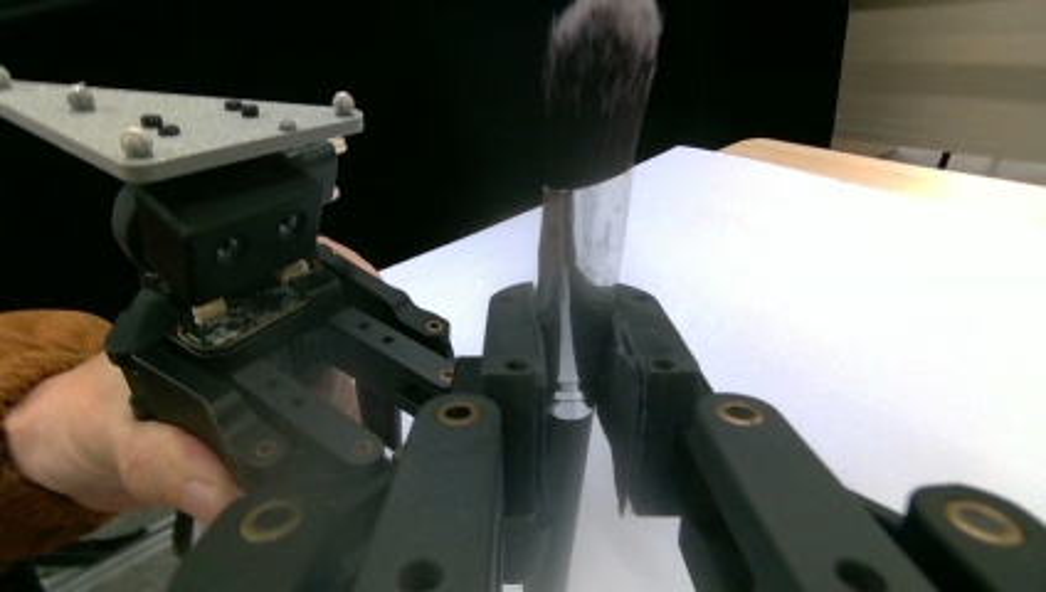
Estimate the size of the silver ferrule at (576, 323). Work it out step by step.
Actual size ≈ 3.7 cm
Edge pixels: (569, 418), (587, 187)
Apparent size = √((587 − 569)² + (418 − 187)²) = 232 px
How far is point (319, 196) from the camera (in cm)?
15.1
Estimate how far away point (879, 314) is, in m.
0.290
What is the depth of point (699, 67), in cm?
106.3
